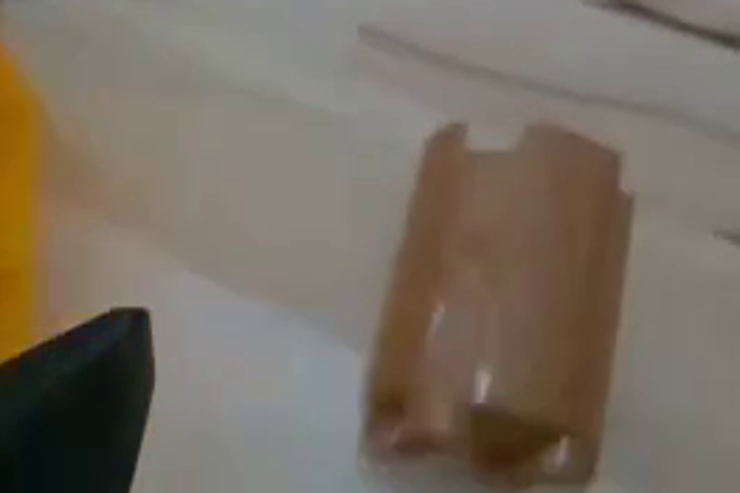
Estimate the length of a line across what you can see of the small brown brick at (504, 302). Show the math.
Real span ≈ 3.2 cm
Edge pixels: (389, 284), (620, 322)
Span in pixels = √((620 − 389)² + (322 − 284)²) = 234 px
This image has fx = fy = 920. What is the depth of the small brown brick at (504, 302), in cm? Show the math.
Distance from the camera = focal length × real span ÷ span in pixels = 920 × 3.2 ÷ 234 = 12.6 cm
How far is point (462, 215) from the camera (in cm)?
12.4
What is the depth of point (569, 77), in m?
0.162
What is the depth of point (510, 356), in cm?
11.4
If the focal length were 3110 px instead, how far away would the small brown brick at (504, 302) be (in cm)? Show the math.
Distance from the camera = focal length × real span ÷ span in pixels = 3110 × 3.2 ÷ 234 = 42.5 cm
